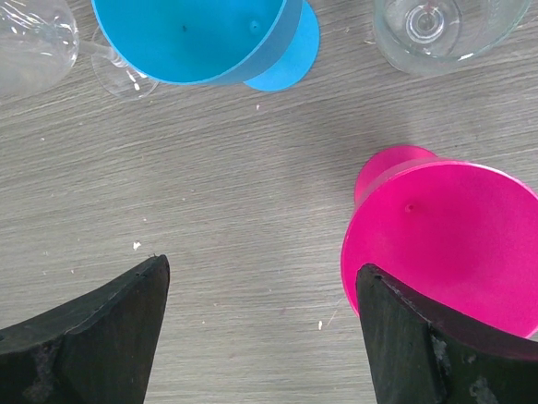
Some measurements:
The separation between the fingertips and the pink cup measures 0.08 m.
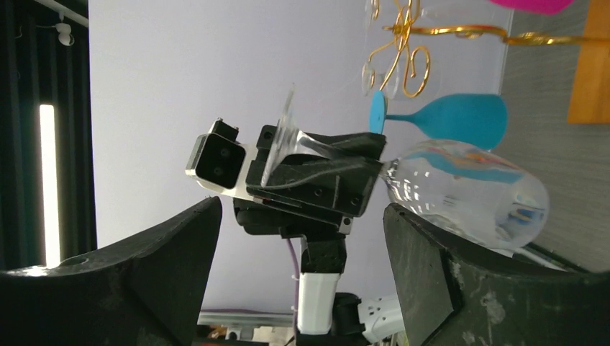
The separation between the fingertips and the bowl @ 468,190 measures 0.11 m.
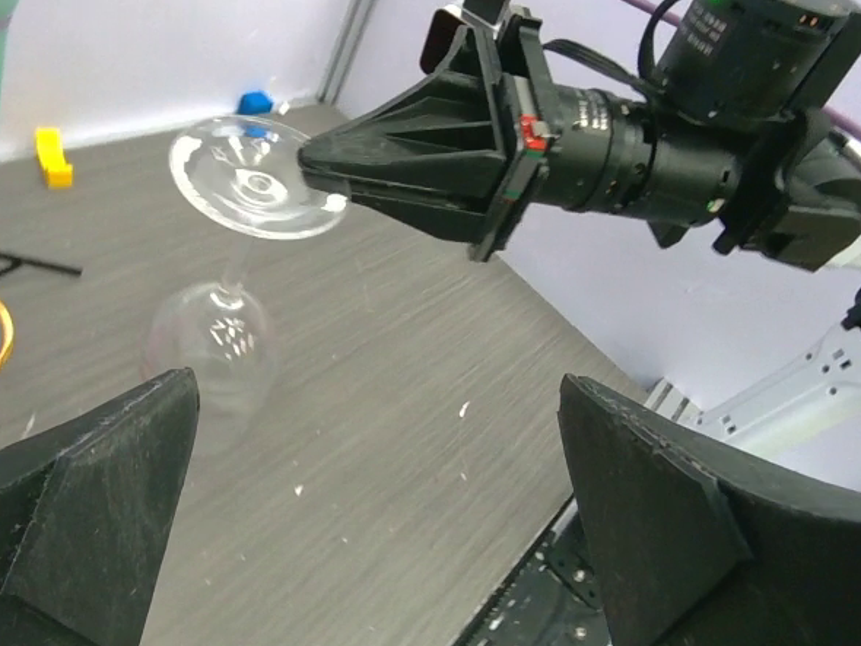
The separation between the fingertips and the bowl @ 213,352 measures 0.16 m.
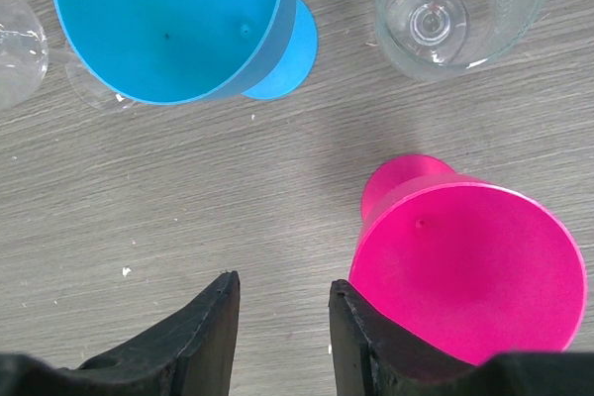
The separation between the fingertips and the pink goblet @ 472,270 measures 0.08 m.
